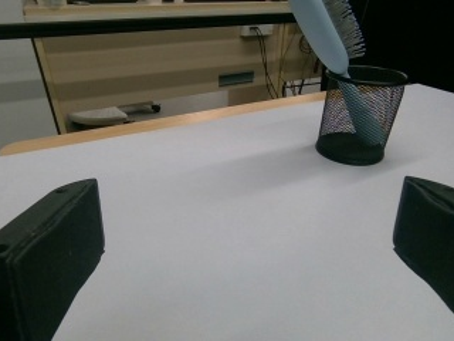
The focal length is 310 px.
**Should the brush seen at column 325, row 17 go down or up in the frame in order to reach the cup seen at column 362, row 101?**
Down.

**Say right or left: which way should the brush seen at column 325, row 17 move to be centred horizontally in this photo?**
Left.

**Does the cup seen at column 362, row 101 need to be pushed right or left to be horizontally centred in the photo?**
Left.

